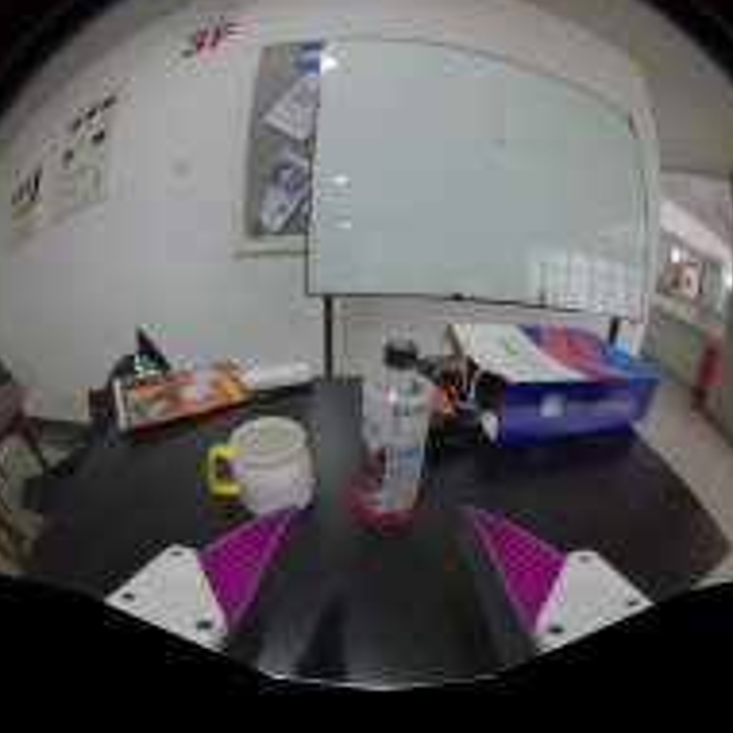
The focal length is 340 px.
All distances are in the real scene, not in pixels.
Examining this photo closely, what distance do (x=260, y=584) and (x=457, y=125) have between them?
1069mm

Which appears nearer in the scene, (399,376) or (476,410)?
(399,376)

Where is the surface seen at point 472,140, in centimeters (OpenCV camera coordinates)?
(29.6, -66.2, 78.0)

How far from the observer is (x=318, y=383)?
65.5 centimetres

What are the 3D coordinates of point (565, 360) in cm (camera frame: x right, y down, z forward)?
(38.3, -1.6, 57.2)

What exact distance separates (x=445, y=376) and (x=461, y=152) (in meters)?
0.677

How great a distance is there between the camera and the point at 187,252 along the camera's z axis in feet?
4.067

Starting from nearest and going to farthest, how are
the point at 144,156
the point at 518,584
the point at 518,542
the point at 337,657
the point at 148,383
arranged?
the point at 518,584
the point at 518,542
the point at 337,657
the point at 148,383
the point at 144,156

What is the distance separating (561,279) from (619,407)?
1.797ft

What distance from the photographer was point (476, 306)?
1341 millimetres

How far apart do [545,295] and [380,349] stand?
71.7cm

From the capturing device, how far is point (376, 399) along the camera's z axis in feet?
0.980

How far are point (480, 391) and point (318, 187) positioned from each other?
0.671m

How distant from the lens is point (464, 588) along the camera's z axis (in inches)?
10.35

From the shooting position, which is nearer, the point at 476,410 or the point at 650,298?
the point at 476,410

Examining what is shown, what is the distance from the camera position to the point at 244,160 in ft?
3.558

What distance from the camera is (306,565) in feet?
0.949

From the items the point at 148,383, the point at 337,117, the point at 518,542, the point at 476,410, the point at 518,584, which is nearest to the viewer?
the point at 518,584

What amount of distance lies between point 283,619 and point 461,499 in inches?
9.91

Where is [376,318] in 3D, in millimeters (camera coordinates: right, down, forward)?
(38, -197, 1363)

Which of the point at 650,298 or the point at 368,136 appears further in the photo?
the point at 650,298

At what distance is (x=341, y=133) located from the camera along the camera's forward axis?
2.514 ft

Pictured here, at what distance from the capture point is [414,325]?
1.378 meters
